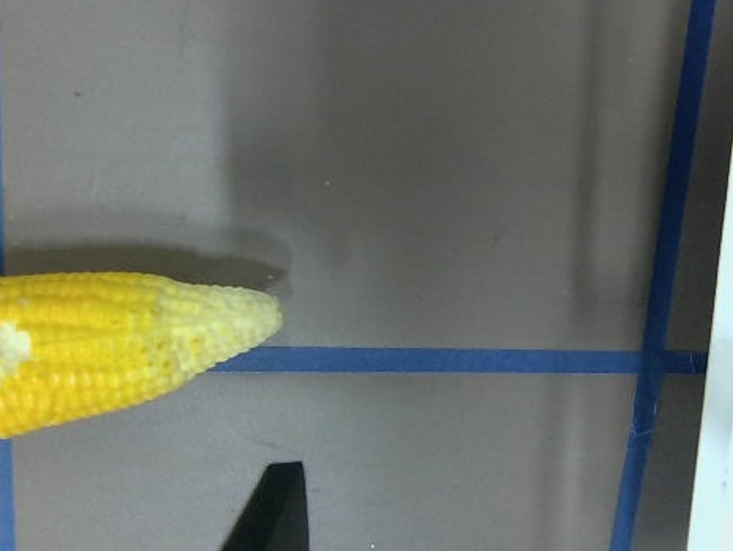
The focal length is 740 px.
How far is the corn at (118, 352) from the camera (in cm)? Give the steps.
Actual span ≈ 4.1 cm
Opposite edges: (113, 273), (122, 406)
Span in the image = √((122 − 113)² + (406 − 273)²) = 133 px
Depth = focal length × actual span / span in the image = 740 × 4.1 / 133 = 22.8 cm
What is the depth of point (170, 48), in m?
0.243
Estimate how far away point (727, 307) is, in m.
0.160
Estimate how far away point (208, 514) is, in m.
0.288
